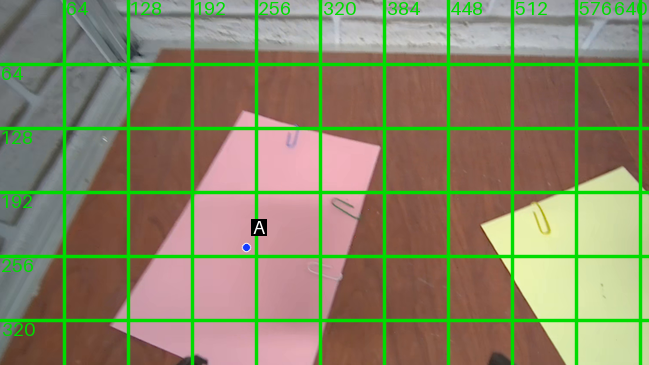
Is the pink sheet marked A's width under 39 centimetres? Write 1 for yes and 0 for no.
1

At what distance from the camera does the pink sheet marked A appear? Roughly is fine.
Approx. 25 centimetres.

